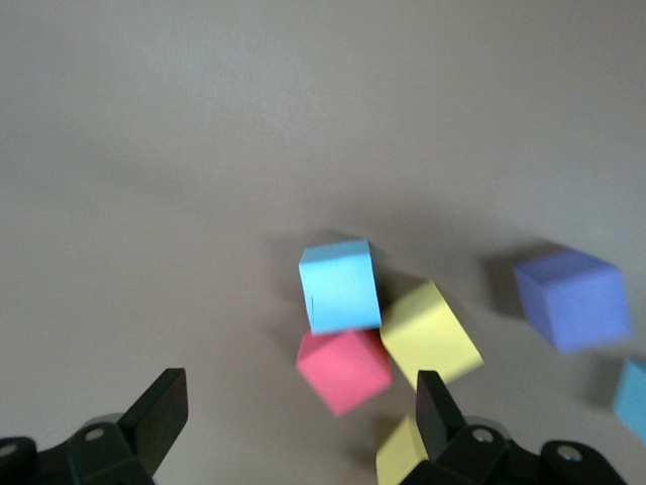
Operator: Tell me, which is closer to the gripper's fingertips: the yellow block at column 425, row 337 or the light-blue block at column 629, row 404?
(A) the light-blue block
(B) the yellow block
Robot: (B) the yellow block
Operator: So if the arm pushes the gripper 20 cm forward, do the fingertips end up past the blue block at column 337, row 277 or not?
(A) No
(B) Yes
Robot: (B) Yes
Operator: In the picture, does the blue block at column 337, row 277 sit to the left or to the right of the jaws of the gripper?
(A) right
(B) left
Robot: (A) right
